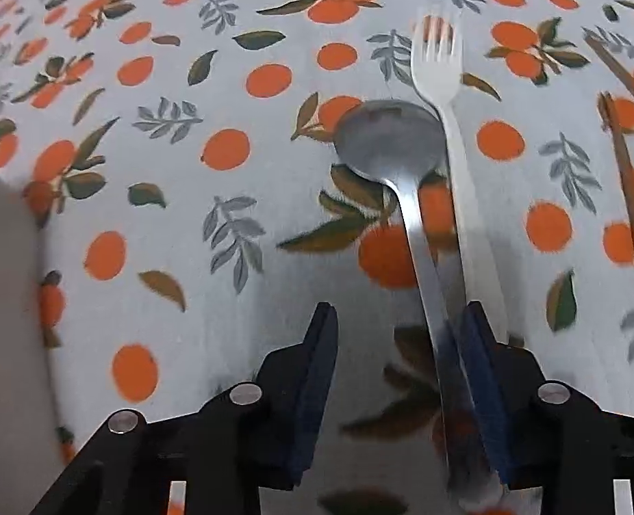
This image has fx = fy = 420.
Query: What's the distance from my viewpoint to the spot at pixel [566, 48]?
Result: approx. 7 inches
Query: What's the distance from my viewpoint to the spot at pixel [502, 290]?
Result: approx. 5 inches
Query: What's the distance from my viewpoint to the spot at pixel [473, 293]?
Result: approx. 5 inches
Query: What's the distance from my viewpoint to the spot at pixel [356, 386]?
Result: approx. 5 inches
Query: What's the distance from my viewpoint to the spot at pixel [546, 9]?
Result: approx. 7 inches
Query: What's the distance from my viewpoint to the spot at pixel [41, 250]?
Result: approx. 6 inches
